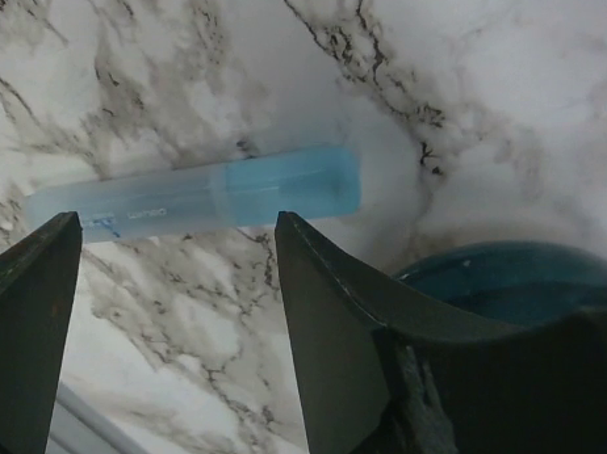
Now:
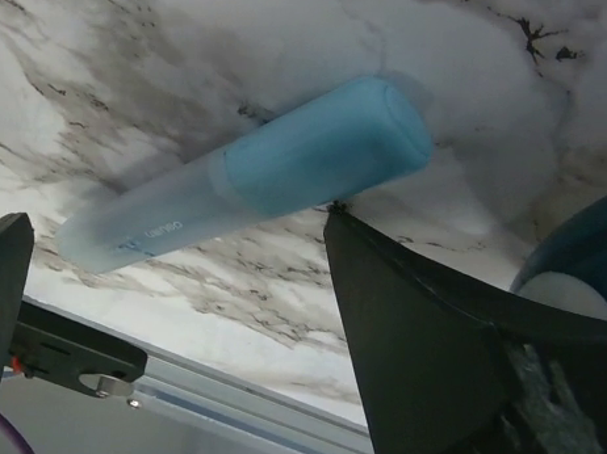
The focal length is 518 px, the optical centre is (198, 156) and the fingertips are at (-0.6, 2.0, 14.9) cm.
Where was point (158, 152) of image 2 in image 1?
[158, 155]
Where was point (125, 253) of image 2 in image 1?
[95, 229]
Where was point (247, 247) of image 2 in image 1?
[177, 258]
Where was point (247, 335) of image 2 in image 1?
[124, 349]
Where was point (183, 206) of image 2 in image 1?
[175, 198]
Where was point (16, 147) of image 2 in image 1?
[39, 113]
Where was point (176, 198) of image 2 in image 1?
[172, 190]
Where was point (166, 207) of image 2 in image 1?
[159, 196]
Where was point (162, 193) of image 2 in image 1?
[158, 184]
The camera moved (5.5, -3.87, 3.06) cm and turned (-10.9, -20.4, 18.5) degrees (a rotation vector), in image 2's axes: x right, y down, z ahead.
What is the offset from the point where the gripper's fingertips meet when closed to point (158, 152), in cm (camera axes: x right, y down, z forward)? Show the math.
Same point in image 1: (158, 155)
Lens distortion: small
With the camera's turn undone = (158, 155) rotated by (10.9, 20.4, -18.5) degrees = (330, 37)
Shift in x = 330 - 158 = 172 px
Pixels from centre = 330 - 198 = 132 px
Depth = (focal length × move right - pixels from centre × move ahead) / shift = (518 × 5.5 - 132 × 3.06) / 172 = (2849 - 403.92) / 172 = 2445.08 / 172 = 14.2 cm
Right of the camera = (x - centre x) × depth / focal length = (158 - 198) × 14.2 / 518 = -1.1 cm
Down from the camera = (y - centre y) × depth / focal length = (152 - 156) × 14.2 / 518 = -0.1 cm
From the fingertips = (right, down, depth) - fingertips = (-1.1, -0.1, 14.2) - (-0.6, 2.0, 14.9) = (-0.5, -2.1, -0.7) cm
Would closing now pinch that exact spot? no
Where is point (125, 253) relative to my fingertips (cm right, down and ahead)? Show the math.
Same point in image 1: (95, 229)
Lens distortion: small
With the camera's turn undone = (95, 229) rotated by (10.9, 20.4, -18.5) degrees = (291, 129)
Shift in x = 291 - 125 = 166 px
Pixels from centre = 291 - 198 = 93 px
Depth = (focal length × move right - pixels from centre × move ahead) / shift = (518 × 5.5 - 93 × 3.06) / 166 = (2849 - 284.58) / 166 = 2564.42 / 166 = 15.4 cm
Right of the camera = (x - centre x) × depth / focal length = (125 - 198) × 15.4 / 518 = -2.2 cm
Down from the camera = (y - centre y) × depth / focal length = (253 - 156) × 15.4 / 518 = 2.9 cm
From the fingertips = (right, down, depth) - fingertips = (-2.2, 2.9, 15.4) - (-0.6, 2.0, 14.9) = (-1.6, 0.9, 0.5) cm
Would closing now pinch that exact spot? yes
